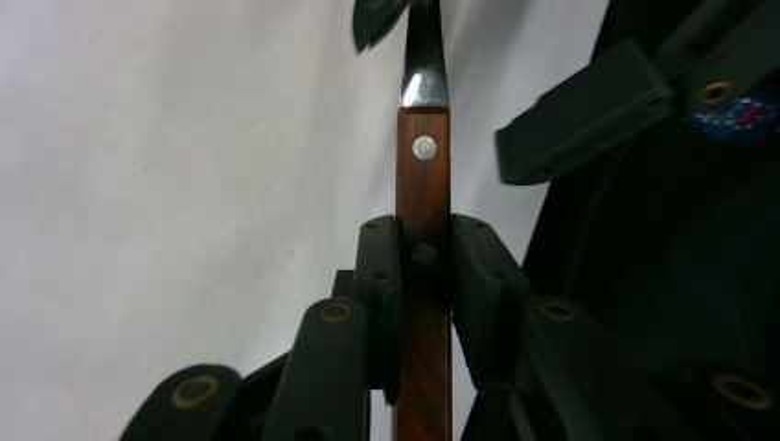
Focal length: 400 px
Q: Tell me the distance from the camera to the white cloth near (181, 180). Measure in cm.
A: 13.8cm.
